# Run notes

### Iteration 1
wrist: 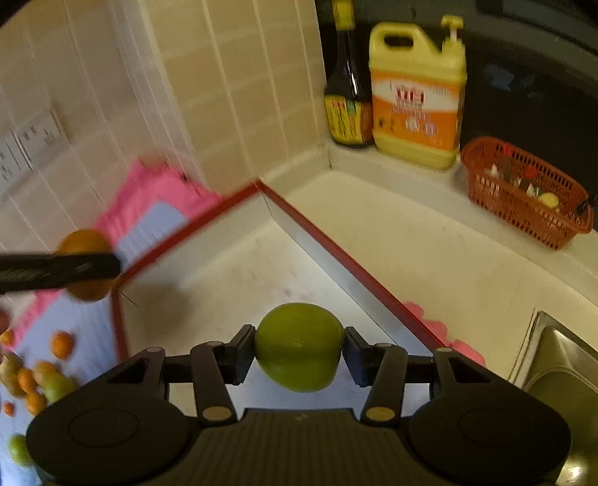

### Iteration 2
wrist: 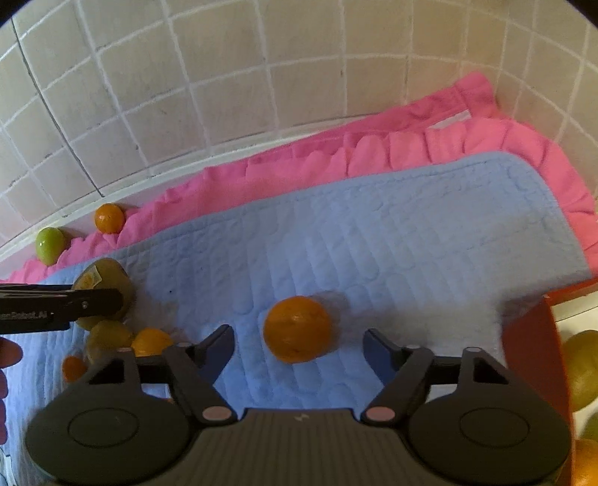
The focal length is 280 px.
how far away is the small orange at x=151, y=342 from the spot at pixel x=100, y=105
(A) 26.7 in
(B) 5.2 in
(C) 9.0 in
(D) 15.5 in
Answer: C
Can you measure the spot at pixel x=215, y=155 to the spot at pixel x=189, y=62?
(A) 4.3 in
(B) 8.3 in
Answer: A
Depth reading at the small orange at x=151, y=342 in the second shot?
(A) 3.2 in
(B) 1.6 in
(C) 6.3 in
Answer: C
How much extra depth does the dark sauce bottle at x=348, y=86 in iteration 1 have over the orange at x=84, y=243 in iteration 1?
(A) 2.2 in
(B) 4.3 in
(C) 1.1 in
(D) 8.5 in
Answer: D
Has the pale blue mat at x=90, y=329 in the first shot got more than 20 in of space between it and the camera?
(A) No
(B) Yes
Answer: A
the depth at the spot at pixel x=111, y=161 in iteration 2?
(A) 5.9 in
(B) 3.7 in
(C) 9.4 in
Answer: C
